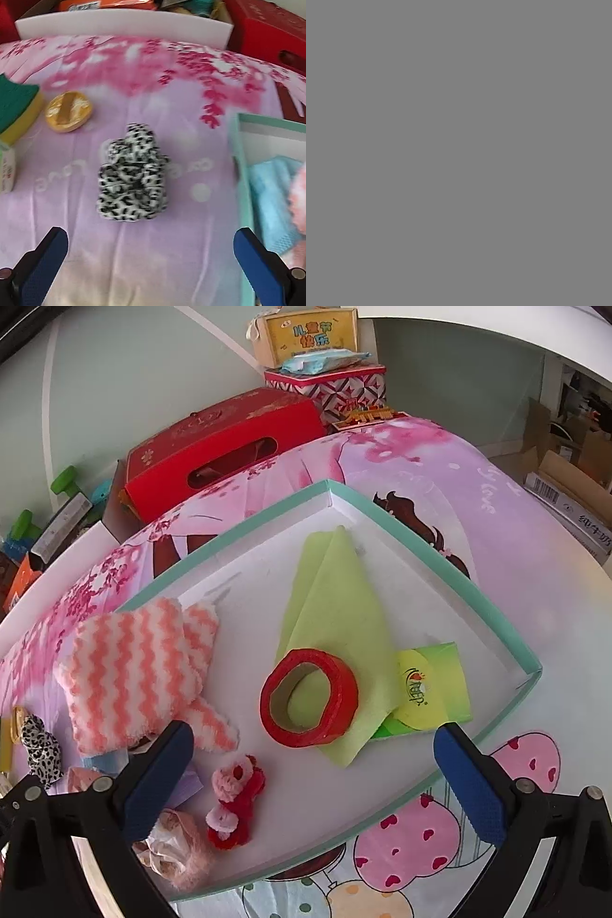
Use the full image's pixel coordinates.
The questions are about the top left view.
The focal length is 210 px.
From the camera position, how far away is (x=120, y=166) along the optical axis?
169 mm

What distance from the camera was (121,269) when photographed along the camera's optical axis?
5.95 inches

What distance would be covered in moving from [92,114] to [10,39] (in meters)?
0.333

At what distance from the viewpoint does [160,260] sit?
0.157 m

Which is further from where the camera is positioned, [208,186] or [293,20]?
[293,20]

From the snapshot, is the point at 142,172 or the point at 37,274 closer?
the point at 37,274

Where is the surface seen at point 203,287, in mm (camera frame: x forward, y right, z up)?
(147, 43, -111)

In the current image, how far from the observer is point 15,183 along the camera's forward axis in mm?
177

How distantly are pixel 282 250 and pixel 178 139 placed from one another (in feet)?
0.474

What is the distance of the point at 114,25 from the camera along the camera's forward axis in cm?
31.6

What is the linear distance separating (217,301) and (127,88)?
24.5cm

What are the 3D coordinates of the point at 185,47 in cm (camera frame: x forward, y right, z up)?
(30.6, 5.2, 17.1)

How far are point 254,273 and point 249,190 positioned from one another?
0.092 metres

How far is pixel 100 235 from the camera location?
16.4 cm

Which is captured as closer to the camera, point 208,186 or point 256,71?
point 208,186

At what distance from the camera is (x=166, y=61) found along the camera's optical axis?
278mm

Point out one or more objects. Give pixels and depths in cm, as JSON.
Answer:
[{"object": "teal-rimmed white tray", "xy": [240, 171], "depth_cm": 18.2}, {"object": "green-and-yellow sponge", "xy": [4, 106], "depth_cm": 18.9}, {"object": "black-and-white leopard-print scrunchie", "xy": [133, 177], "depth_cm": 16.9}, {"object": "blue cloth", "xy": [269, 189], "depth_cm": 15.4}, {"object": "round yellow sponge", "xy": [69, 110], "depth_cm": 20.6}]

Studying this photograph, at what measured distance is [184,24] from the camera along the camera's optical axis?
0.308 meters
